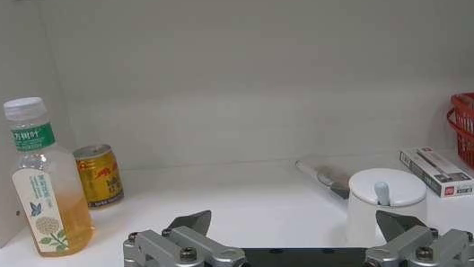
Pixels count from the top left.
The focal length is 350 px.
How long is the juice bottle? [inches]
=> 8.1in
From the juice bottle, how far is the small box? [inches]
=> 22.3in
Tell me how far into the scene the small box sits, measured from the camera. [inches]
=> 22.5in
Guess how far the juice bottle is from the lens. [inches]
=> 16.7in
